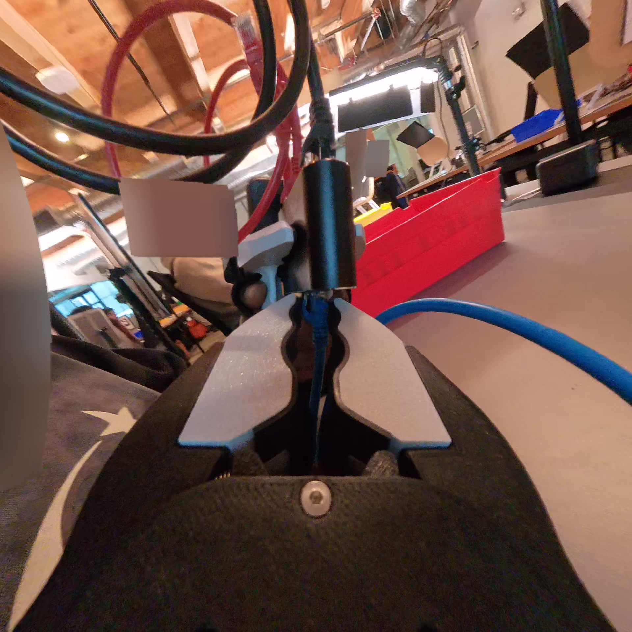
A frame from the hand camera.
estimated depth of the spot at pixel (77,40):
257.4 cm
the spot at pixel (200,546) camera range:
4.4 cm
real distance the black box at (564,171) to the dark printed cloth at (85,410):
75.0 cm
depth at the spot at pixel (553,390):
16.5 cm
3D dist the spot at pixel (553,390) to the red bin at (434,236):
25.0 cm
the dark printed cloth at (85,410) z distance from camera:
21.7 cm
